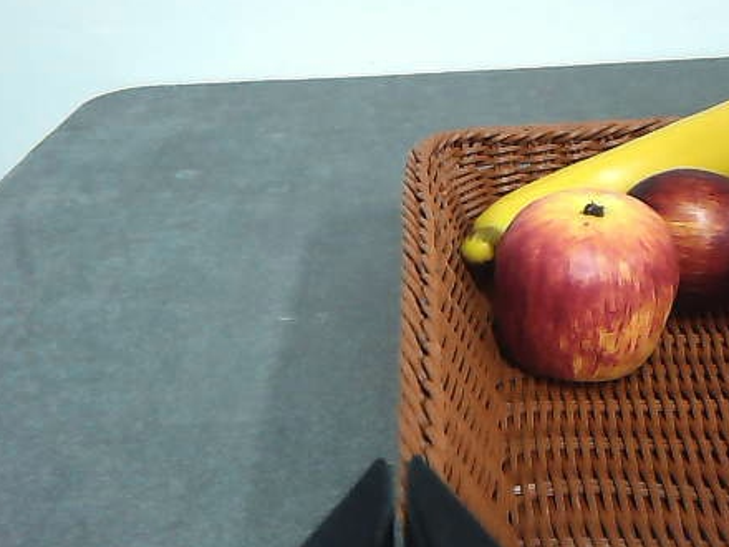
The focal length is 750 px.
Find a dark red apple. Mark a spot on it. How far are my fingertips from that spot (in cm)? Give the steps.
Where the fingertips would meet: at (406, 480), depth ≈ 12.3 cm
Dark red apple: at (584, 261), depth ≈ 26.9 cm
Forward = object depth − fingertip depth = 26.9 − 12.3 = 14.6 cm
Right of the fingertips ≈ 6.5 cm
Down from the fingertips ≈ -4.3 cm
Total distance = √(forward² + right² + down²) = √(14.6² + 6.5² + (-4.3)²) = 16.5 cm
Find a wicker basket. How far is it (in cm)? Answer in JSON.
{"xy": [716, 498], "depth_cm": 25.6}
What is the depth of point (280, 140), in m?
0.58
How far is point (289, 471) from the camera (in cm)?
28.2
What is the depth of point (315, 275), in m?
0.40
